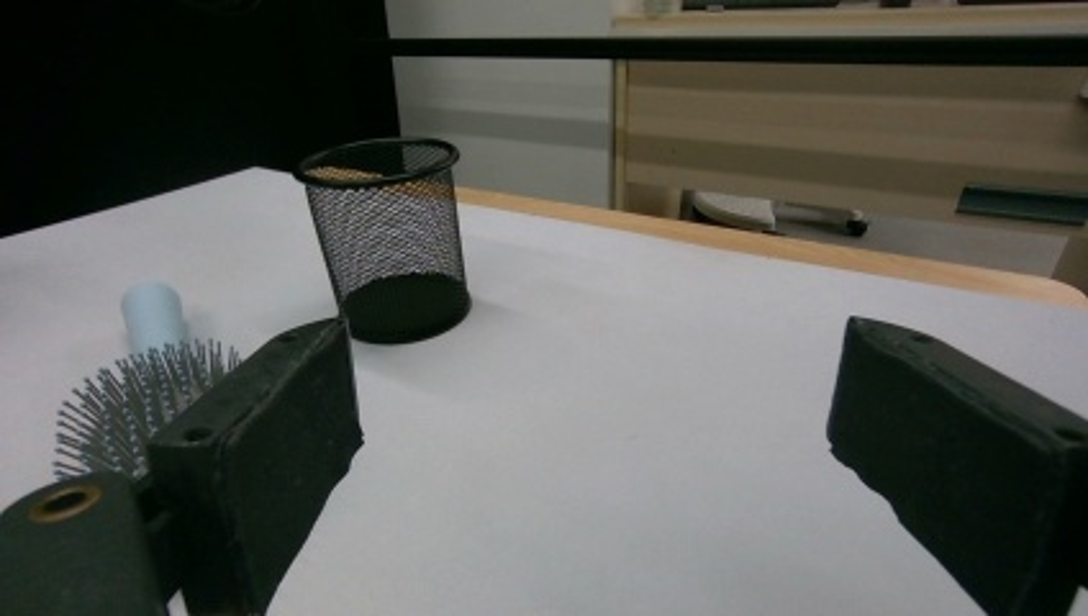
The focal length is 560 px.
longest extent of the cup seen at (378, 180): 0.125 m
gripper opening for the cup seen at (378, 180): 0.073 m
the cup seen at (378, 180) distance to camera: 0.271 m
